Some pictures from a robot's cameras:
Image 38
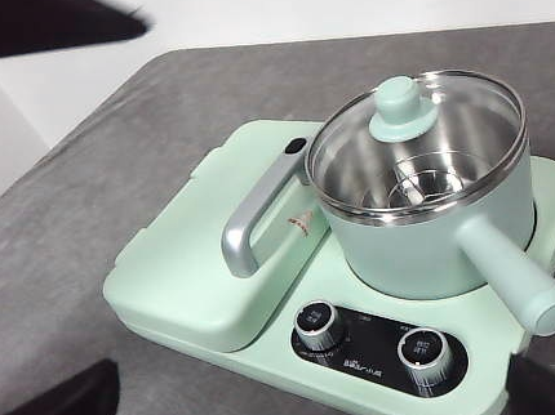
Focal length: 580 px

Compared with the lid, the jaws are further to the left in the image.
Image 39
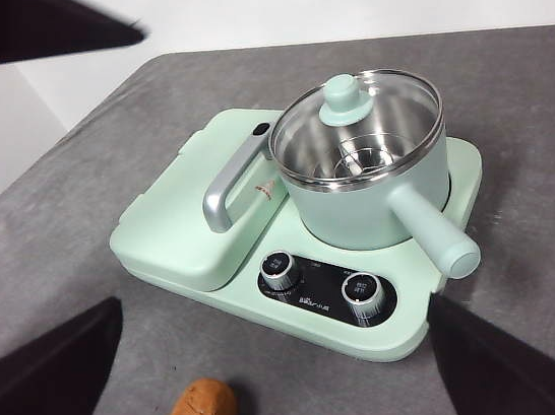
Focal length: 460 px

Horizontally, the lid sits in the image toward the right.
